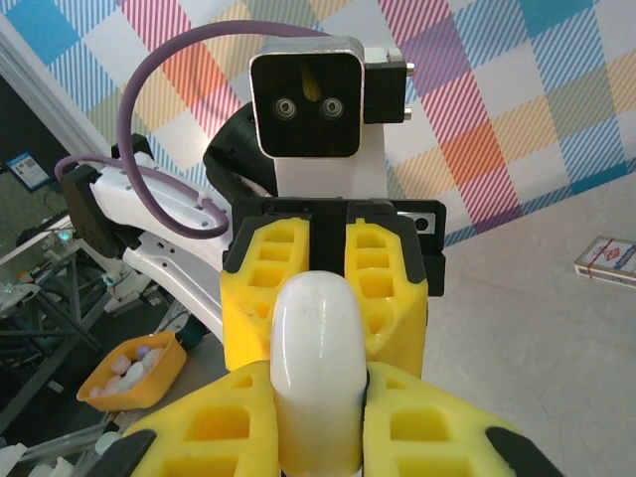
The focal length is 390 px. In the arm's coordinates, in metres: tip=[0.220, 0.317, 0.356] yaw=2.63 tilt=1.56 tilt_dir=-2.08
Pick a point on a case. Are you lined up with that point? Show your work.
Case: at (318, 373)
Spot straight below the gripper: (319, 387)
Offset right in the image ≈ 0.007 m
Offset up in the image ≈ -0.013 m (as if seen from straight overhead; perspective puts the point's pixel above the landing spot)
Image right, in the arm's axes = (cos(yaw), sin(yaw)) = (cos(2.63), sin(2.63)) = (-0.872, 0.490)
Image up, in the arm's axes = (-sin(yaw), cos(yaw)) = (-0.490, -0.872)
Move = offset right · image right + offset up · image up = 0.007 · (-0.872, 0.490) + (-0.013) · (-0.490, -0.872) = (0.000, 0.015) m
Target = tip + move = (0.220, 0.317) + (0.000, 0.015) = (0.220, 0.332) m
Distance to move = √(0.000² + 0.015²) = 0.015 m
Lined up (within 0.02 m)? 0.015 < 0.02, so yes
